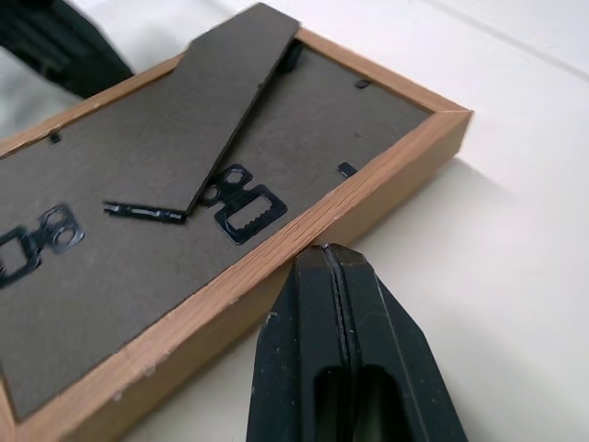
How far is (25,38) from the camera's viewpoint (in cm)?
15.3

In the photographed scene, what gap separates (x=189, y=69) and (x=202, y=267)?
9.7cm

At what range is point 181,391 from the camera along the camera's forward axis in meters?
0.10

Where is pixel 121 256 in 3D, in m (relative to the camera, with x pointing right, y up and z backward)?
(-0.051, -0.011, -0.109)

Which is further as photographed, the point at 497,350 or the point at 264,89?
the point at 264,89

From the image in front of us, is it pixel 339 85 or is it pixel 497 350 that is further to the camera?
pixel 339 85

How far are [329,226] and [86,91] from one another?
0.14 meters

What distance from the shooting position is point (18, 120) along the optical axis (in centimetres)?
19.5

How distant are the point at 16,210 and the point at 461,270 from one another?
15.5 centimetres

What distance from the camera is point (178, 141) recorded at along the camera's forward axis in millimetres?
135

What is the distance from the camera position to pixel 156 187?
0.405 ft

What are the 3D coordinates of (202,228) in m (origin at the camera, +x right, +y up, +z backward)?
(-0.027, -0.002, -0.112)

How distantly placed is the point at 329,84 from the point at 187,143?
6.1 centimetres

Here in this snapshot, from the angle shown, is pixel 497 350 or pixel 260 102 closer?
pixel 497 350

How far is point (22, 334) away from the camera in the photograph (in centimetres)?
9.7

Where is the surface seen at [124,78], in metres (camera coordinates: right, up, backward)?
(-0.078, 0.067, -0.171)

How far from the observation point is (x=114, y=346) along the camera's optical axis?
0.09 meters

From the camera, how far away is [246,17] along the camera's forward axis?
170mm

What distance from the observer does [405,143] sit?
11.7 centimetres

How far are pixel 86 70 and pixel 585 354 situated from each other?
8.56 inches

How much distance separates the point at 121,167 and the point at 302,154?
66mm
